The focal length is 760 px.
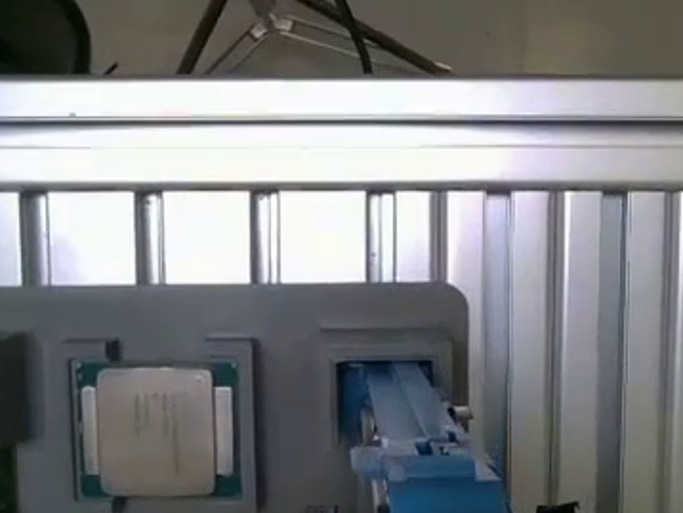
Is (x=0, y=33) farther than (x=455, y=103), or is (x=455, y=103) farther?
(x=0, y=33)

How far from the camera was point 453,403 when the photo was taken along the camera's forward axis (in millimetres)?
249

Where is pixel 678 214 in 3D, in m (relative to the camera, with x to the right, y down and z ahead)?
(0.116, -0.014, 0.255)

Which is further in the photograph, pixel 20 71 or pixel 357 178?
pixel 20 71

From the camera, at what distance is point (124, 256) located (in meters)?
0.259

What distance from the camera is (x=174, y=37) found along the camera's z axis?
3.516 ft

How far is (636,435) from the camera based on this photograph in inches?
10.00

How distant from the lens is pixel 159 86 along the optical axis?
0.258m

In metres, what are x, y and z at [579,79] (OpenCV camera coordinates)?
(0.080, -0.060, 0.255)

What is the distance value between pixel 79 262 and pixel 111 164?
0.114ft

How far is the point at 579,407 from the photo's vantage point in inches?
10.02

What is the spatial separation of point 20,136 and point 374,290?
13.0 centimetres

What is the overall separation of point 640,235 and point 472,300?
0.062m

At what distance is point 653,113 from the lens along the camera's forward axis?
25.4 centimetres

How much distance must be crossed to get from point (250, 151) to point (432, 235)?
67mm

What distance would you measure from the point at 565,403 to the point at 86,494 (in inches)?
6.41

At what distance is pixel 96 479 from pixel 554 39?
38.16 inches

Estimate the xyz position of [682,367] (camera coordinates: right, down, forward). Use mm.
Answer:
(118, 38, 254)

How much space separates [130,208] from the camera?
10.23 inches

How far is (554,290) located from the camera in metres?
0.256
